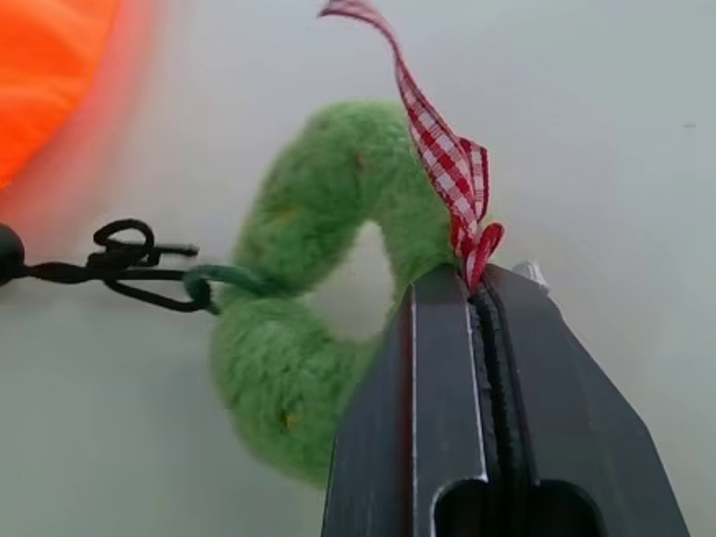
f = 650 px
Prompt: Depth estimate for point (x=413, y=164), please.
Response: Depth: 10.7 cm.

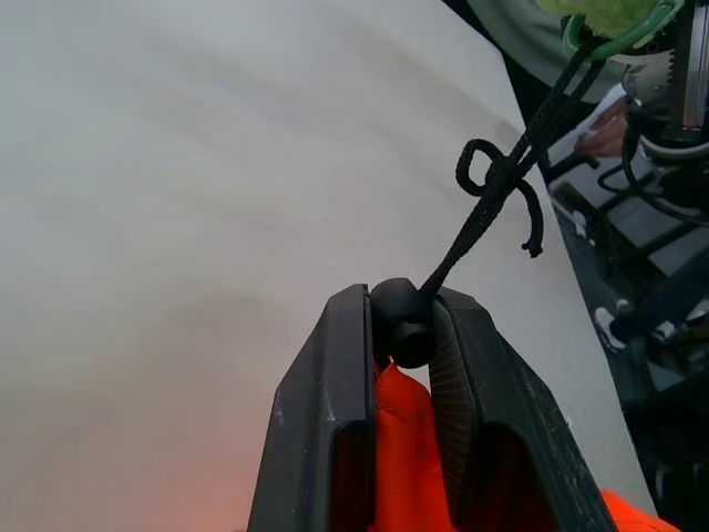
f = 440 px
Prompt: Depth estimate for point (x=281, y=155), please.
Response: Depth: 18.7 cm.

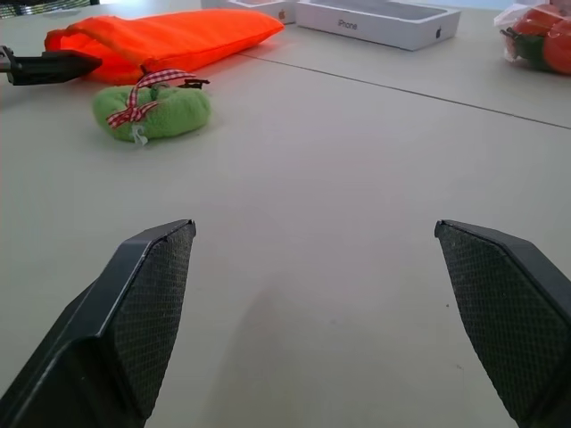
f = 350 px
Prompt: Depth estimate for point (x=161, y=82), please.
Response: Depth: 23.7 cm.

